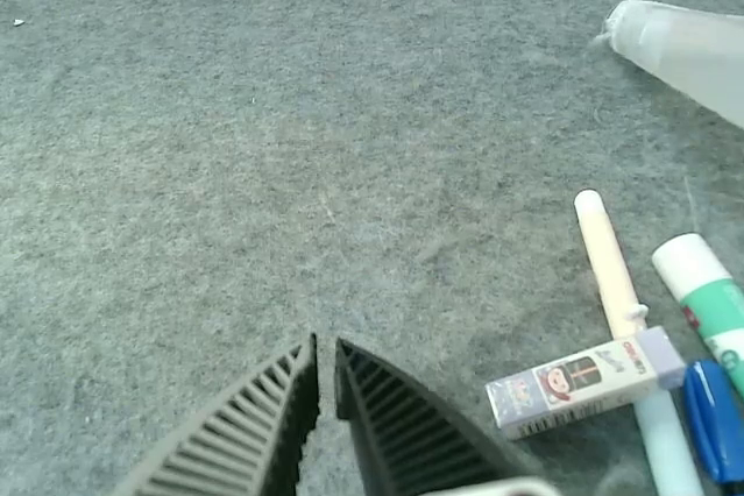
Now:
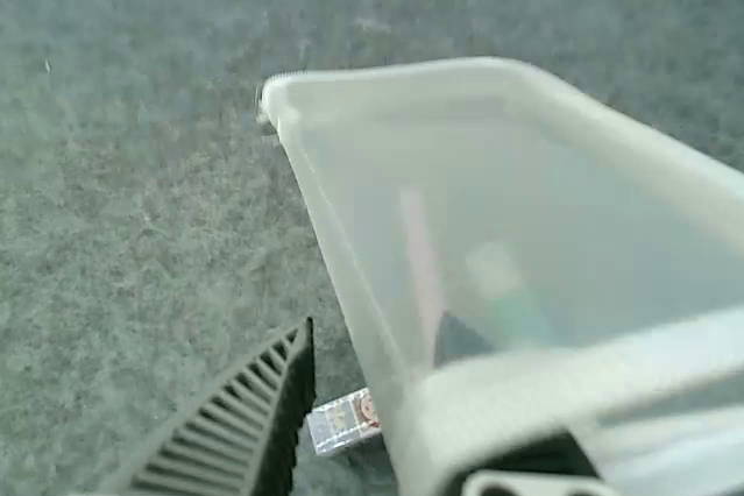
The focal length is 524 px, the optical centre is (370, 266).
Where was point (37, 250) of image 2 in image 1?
[235, 237]
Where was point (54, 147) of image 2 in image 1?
[254, 159]
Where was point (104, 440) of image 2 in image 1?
hidden
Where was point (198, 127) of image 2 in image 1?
[377, 143]
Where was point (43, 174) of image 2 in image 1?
[244, 179]
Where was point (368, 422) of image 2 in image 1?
[557, 395]
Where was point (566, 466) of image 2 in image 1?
on the gripper
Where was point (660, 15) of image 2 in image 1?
out of view
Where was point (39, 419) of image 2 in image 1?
[224, 375]
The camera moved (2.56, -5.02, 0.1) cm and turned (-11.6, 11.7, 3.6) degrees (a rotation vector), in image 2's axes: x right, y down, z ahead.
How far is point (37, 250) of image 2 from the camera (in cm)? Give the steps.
Match in image 1: (235, 237)
Lens distortion: small
Without the rotation = (235, 237) rotated by (11.6, -11.7, -3.6) degrees = (100, 134)
Disparity in y = 134 - 250 = -116 px
Pixels from centre = 134 - 266 = -132 px
Depth = (focal length * move down - pixels from centre * move ahead) / disparity = (524 * (-5.02) - (-132) * 0.1) / (-116) = (-2630.48 - (-13.2)) / (-116) = -2617.28 / (-116) = 22.6 cm
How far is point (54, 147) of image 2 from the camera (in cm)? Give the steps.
Match in image 1: (254, 159)
Lens distortion: small
Without the rotation = (254, 159) rotated by (11.6, -11.7, -3.6) degrees = (111, 41)
Disparity in y = 41 - 147 = -106 px
Pixels from centre = 41 - 266 = -225 px
Depth = (focal length * move down - pixels from centre * move ahead) / disparity = (524 * (-5.02) - (-225) * 0.1) / (-106) = (-2630.48 - (-22.5)) / (-106) = -2607.98 / (-106) = 24.6 cm
